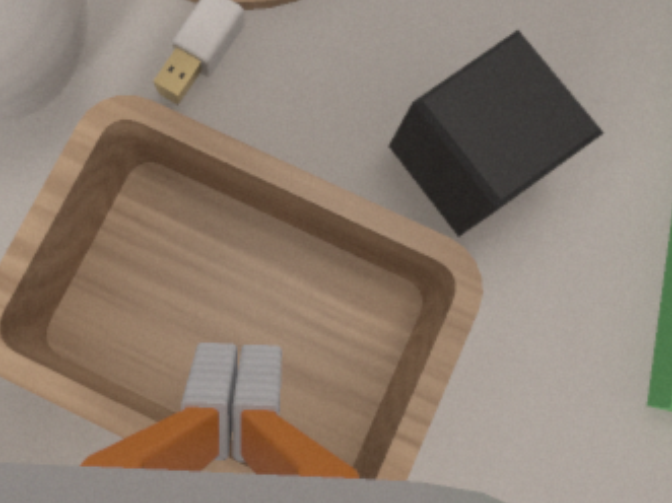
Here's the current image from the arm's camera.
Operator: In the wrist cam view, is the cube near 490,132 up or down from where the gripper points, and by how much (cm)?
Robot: up 4.4
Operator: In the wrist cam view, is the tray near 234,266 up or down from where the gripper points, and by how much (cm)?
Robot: up 0.6
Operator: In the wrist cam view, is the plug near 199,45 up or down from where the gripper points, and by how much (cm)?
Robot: up 5.9
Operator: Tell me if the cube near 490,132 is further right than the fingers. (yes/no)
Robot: Yes.
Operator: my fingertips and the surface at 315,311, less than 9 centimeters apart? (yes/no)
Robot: Yes.
